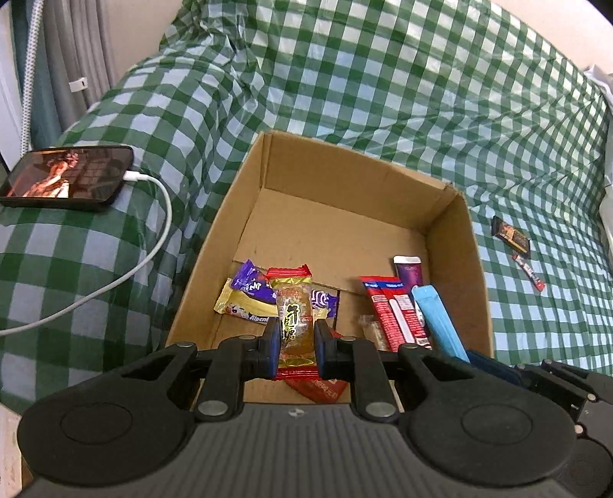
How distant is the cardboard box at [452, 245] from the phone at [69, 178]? About 440 mm
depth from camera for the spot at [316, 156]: About 349 mm
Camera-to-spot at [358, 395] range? About 65 mm
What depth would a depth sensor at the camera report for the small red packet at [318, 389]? About 265 mm
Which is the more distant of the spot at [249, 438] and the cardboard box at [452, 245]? The cardboard box at [452, 245]
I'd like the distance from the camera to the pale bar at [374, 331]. About 296 mm
